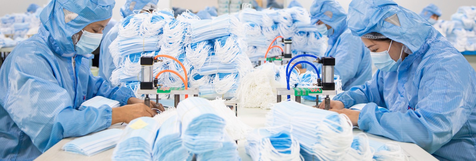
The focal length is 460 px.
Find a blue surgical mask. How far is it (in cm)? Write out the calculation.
Location: (385, 60)
Edges: (370, 55), (400, 63)
Size in pixels = √((400 − 370)² + (63 − 55)²) = 31 px
Physical size ≈ 11.9 cm
Distance = focal length × physical size ÷ size in pixels = 460 × 11.9 ÷ 31 = 176.6 cm
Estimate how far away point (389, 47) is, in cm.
170.5
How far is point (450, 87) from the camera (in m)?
1.51
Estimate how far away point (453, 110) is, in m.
1.48
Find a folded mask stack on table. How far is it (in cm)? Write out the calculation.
Location: (94, 142)
Edges: (63, 149), (121, 135)
Size in pixels = √((121 − 63)² + (149 − 135)²) = 60 px
Physical size ≈ 18.7 cm
Distance = focal length × physical size ÷ size in pixels = 460 × 18.7 ÷ 60 = 143.4 cm
